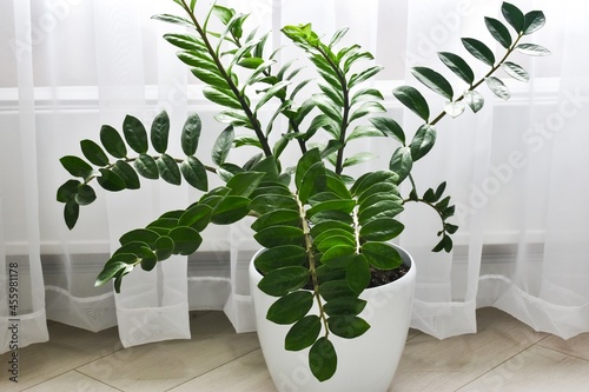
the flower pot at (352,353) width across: 0.2 m
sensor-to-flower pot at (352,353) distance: 1.8 m
